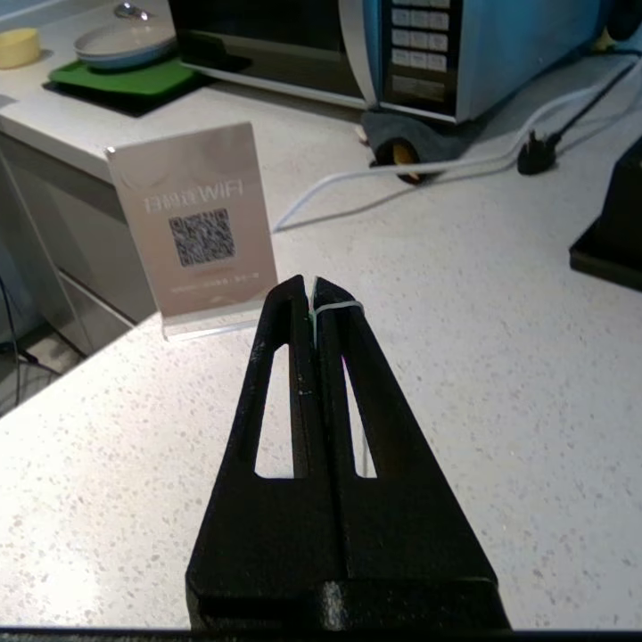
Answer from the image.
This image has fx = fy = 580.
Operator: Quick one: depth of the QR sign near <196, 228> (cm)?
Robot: 40.9 cm
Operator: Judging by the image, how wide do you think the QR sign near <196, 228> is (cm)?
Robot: 4.2 cm
